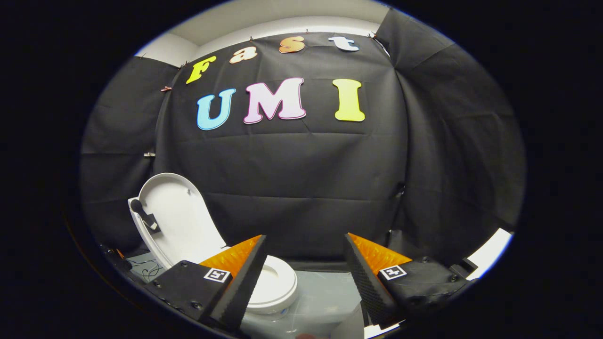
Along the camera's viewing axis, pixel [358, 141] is 72.3 cm out.
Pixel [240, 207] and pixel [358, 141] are 75.7 cm apart.
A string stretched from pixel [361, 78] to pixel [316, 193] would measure 83.3 cm.
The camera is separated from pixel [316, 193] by 75.4 cm.
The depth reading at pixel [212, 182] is 82.7 cm.
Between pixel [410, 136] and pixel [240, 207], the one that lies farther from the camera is pixel [240, 207].
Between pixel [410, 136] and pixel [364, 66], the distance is 61.4 cm.
